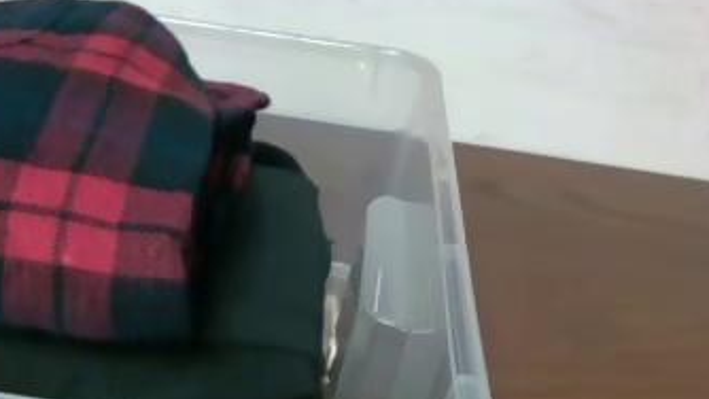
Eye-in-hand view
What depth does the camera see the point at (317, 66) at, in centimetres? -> 35.9
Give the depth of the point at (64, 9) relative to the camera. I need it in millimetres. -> 268
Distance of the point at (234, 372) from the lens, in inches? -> 7.9
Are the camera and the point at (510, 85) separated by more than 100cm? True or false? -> False.
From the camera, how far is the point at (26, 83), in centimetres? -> 21.1
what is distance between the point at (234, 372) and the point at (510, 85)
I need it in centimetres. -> 46.5
